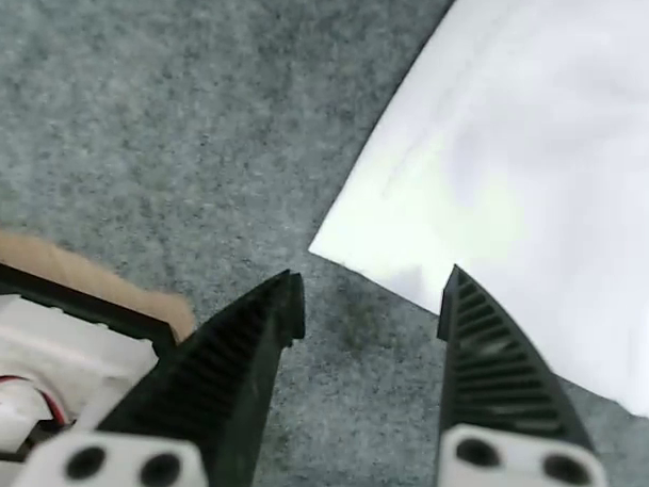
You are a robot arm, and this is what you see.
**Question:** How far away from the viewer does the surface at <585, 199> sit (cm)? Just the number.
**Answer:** 13.0

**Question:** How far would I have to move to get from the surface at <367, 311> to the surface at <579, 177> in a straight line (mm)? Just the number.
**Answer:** 71

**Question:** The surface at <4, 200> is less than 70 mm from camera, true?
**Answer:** No

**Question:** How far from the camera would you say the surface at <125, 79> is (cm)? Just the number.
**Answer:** 12.0

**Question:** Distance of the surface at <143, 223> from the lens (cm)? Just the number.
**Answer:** 14.2

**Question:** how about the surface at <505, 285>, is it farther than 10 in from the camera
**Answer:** No

